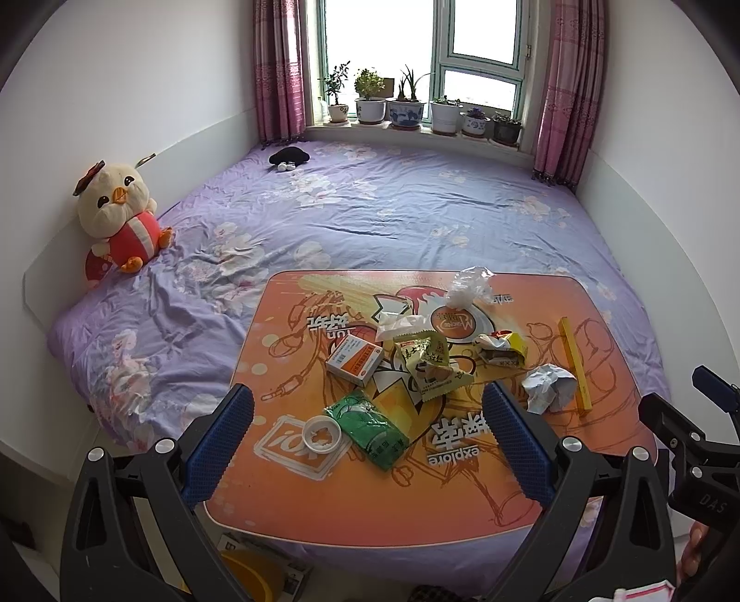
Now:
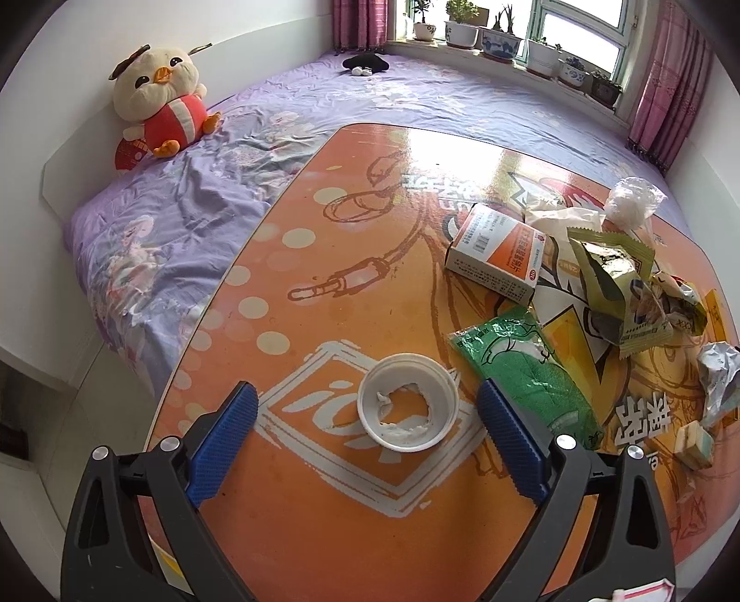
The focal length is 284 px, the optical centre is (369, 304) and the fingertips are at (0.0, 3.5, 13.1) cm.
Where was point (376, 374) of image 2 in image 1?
[309, 425]
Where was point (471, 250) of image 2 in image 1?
[335, 363]
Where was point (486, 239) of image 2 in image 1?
[344, 356]
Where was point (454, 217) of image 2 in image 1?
[334, 343]
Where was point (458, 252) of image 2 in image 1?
[331, 367]
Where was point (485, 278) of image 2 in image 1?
[344, 376]
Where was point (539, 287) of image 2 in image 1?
[380, 372]
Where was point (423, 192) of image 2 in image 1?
[318, 330]
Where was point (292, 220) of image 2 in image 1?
[253, 359]
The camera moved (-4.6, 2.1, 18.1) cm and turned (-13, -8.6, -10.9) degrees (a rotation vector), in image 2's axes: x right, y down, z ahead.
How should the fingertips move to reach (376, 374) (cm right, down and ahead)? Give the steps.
Same point in image 1: (309, 425)
Lens distortion: too large to triangulate
Depth by eye: about 11.8 cm
Right of the camera = (x - centre x) * depth / focal length = (376 - 369) * 11.8 / 284 = 0.3 cm
Down from the camera = (y - centre y) * depth / focal length = (374 - 304) * 11.8 / 284 = 2.9 cm
From the fingertips = (right, down, depth) - fingertips = (0.3, 2.9, 11.8) - (0.0, 3.5, 13.1) = (0.3, -0.6, -1.3) cm
Would closing now pinch that exact spot? yes
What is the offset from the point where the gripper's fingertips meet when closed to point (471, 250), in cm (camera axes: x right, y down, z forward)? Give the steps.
Same point in image 1: (335, 363)
Lens distortion: small
Without the rotation = (335, 363) rotated by (13, 8.6, 10.9) degrees = (374, 295)
Shift in x = 374 - 471 = -97 px
Pixels from centre = 374 - 369 = 5 px
Depth = (focal length * move right - pixels from centre * move ahead) / shift = (284 * (-4.6) - 5 * 18.1) / (-97) = (-1306.4 - 90.5) / (-97) = -1396.9 / (-97) = 14.4 cm
Right of the camera: about 5.5 cm
Down from the camera: about -2.9 cm
From the fingertips = (right, down, depth) - fingertips = (5.5, -2.9, 14.4) - (0.0, 3.5, 13.1) = (5.5, -6.4, 1.3) cm
Would closing now pinch that exact spot? no
